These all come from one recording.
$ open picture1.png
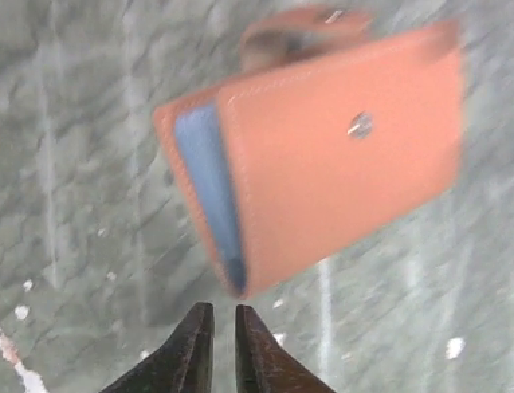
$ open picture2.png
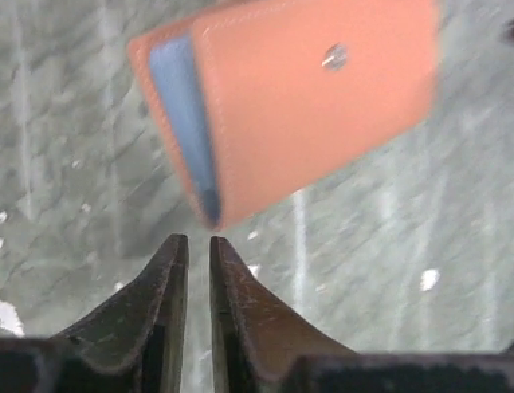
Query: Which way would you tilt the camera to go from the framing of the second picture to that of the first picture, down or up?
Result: Up
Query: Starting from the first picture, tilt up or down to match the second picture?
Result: Down
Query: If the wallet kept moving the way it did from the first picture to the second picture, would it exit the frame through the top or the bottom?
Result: The top
